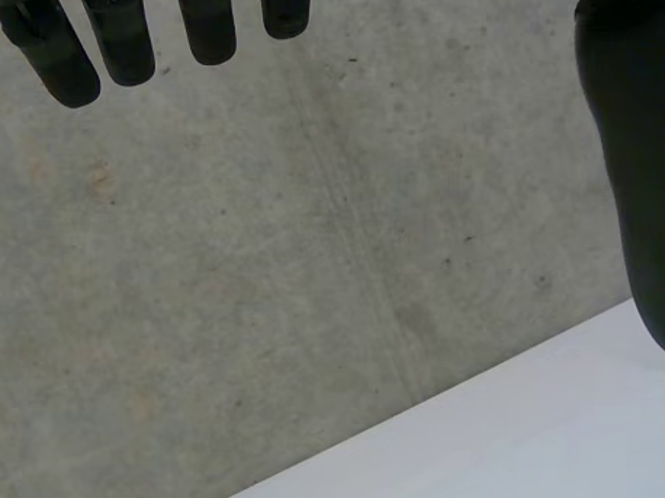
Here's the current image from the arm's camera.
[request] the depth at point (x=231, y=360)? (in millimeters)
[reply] ~667 millimeters
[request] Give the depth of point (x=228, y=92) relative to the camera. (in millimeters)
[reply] ~647 millimeters
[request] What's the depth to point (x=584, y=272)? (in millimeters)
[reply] ~772 millimeters
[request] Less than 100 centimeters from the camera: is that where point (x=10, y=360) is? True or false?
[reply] True
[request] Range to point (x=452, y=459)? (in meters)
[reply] ~0.574 meters
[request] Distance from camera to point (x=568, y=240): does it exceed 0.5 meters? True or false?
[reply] True
